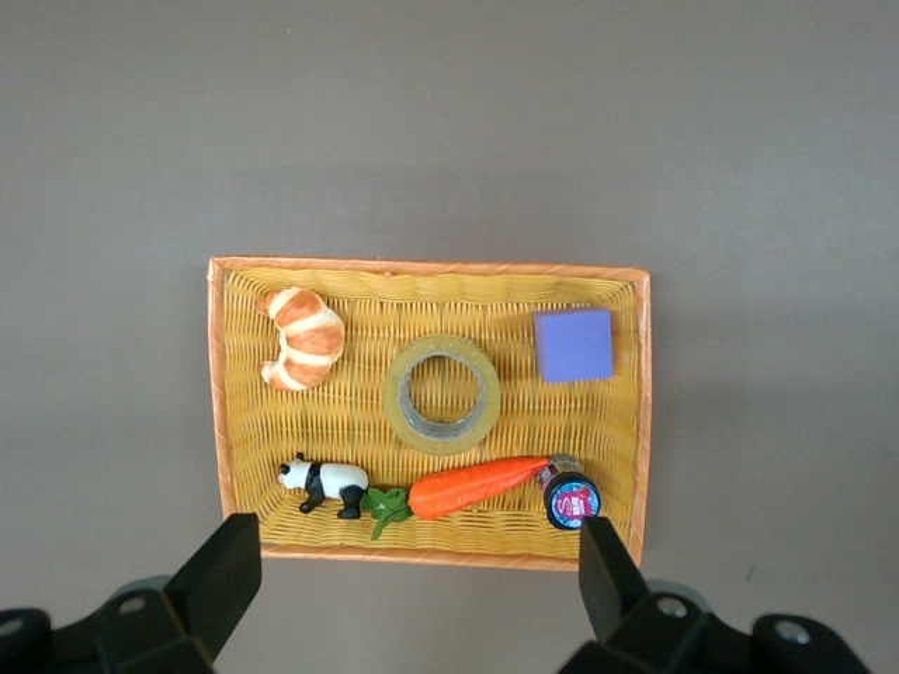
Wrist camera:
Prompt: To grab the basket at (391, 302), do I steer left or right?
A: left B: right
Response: A

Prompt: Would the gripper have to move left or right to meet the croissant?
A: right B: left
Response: B

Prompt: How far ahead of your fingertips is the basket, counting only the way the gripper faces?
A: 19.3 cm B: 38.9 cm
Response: B

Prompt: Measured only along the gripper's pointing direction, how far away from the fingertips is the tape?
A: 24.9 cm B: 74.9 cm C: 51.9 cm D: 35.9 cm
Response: D

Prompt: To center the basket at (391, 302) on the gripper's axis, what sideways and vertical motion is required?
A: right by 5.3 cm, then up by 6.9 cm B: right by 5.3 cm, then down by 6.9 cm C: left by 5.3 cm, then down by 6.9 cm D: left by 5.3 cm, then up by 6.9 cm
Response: D

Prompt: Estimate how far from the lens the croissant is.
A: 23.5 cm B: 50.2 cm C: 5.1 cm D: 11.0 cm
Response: B

